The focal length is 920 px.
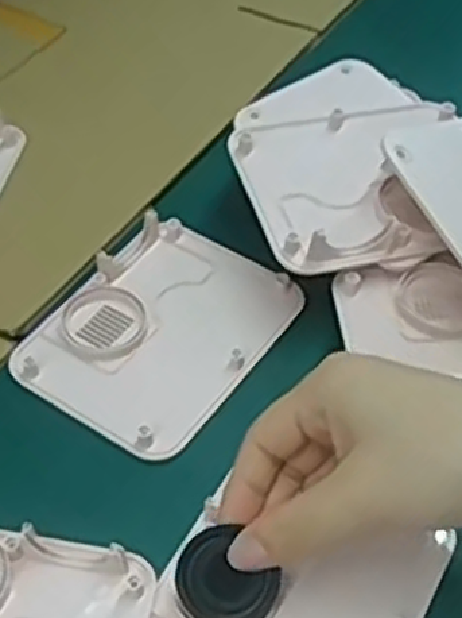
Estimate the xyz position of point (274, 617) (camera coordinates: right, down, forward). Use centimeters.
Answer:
(1.7, 12.0, 35.2)

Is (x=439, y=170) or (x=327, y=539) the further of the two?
(x=439, y=170)

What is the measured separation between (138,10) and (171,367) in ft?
1.006

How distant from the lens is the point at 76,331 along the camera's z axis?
0.445m

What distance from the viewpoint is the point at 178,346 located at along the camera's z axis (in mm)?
440

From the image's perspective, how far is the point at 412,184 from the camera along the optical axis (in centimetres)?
42.7

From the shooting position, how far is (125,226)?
1.576ft

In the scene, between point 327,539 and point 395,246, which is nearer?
point 327,539

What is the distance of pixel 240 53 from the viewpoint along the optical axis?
1.974 ft

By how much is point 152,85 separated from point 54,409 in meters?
0.248

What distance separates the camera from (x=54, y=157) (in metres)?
0.531

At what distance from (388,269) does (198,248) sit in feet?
0.333

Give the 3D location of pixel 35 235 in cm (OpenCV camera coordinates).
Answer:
(-10.2, -3.8, 48.8)

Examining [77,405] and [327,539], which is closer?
[327,539]

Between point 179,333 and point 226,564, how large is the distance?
0.138m

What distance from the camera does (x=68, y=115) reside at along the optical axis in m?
0.560

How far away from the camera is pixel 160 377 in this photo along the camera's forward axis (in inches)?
16.82

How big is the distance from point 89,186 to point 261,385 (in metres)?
0.167

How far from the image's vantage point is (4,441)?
0.408 metres

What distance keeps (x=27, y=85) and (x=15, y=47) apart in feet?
0.145

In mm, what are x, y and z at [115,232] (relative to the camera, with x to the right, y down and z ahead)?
(-60, -39, 480)
